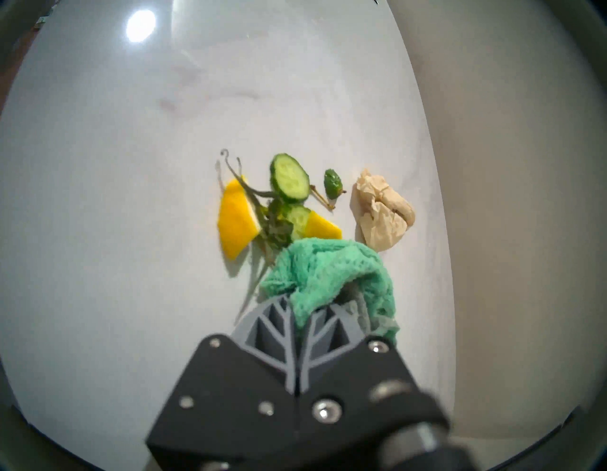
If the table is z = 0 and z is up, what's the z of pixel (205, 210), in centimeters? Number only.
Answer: 0.0
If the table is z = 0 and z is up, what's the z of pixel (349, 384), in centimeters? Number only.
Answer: 5.5
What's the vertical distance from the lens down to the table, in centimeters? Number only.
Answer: 8.5
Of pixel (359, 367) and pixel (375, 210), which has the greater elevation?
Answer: pixel (359, 367)
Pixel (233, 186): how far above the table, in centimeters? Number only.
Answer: 0.0
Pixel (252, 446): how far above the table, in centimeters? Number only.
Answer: 4.8
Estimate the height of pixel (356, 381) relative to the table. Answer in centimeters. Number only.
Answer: 5.7
